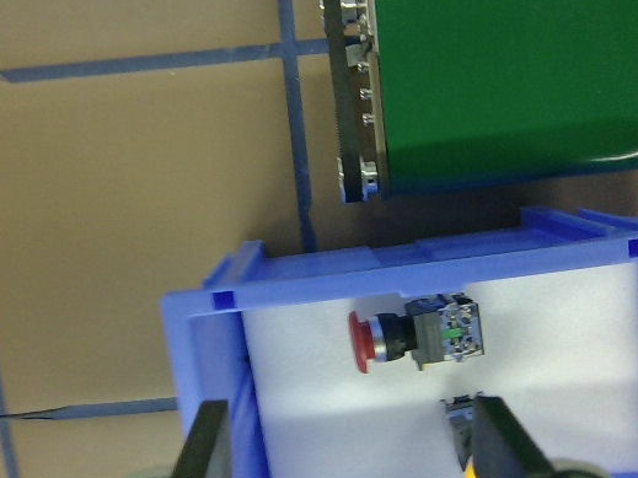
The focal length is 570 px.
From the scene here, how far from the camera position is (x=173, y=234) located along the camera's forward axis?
15.58 inches

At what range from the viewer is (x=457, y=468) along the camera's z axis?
0.40 metres

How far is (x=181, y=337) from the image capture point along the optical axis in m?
0.27

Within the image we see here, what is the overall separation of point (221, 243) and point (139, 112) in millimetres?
105

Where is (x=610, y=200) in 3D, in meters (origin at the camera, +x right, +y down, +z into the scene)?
(0.197, -0.026, 0.390)

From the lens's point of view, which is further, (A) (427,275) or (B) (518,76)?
(B) (518,76)

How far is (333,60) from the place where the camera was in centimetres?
32.6

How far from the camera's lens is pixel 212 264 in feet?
1.31

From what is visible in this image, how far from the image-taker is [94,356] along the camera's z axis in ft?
1.34

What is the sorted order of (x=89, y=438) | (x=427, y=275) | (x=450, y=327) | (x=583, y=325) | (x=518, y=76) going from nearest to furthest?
1. (x=427, y=275)
2. (x=518, y=76)
3. (x=450, y=327)
4. (x=583, y=325)
5. (x=89, y=438)

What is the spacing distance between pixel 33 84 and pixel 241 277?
0.22 m

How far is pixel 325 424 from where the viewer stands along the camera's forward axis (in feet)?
1.28

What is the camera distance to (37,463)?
0.42 m

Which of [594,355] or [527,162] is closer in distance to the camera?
[527,162]

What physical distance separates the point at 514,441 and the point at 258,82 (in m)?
0.30

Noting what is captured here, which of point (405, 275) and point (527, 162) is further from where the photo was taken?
point (527, 162)

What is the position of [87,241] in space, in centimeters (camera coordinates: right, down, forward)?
(-16.1, 0.2, 39.7)

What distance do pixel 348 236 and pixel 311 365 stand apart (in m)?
0.09

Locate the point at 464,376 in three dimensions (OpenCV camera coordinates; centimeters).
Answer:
(9.6, 9.1, 38.5)

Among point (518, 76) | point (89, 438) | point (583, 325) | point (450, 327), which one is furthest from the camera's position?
point (89, 438)

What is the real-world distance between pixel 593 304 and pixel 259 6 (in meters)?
0.29

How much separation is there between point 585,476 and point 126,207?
34.2 centimetres

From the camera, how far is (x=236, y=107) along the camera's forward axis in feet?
1.25
